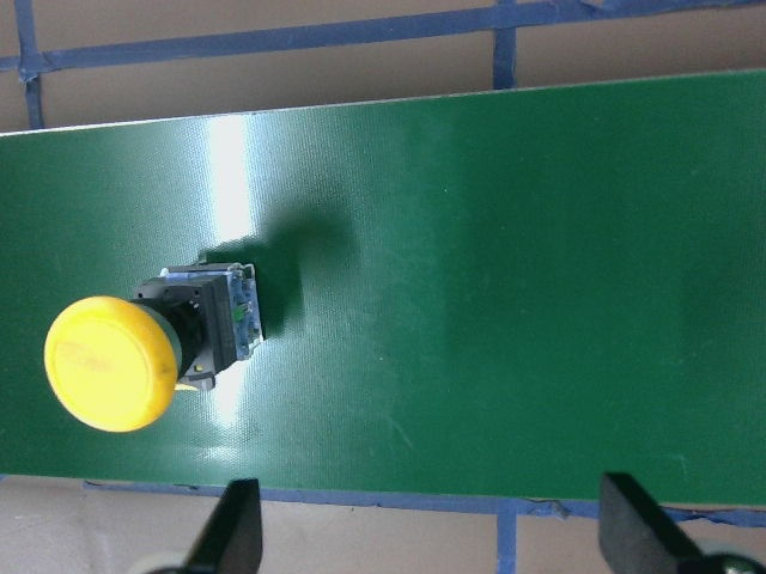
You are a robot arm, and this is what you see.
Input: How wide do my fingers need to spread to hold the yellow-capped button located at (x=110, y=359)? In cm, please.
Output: 3.8 cm
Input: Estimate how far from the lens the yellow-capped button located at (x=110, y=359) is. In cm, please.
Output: 16.0 cm
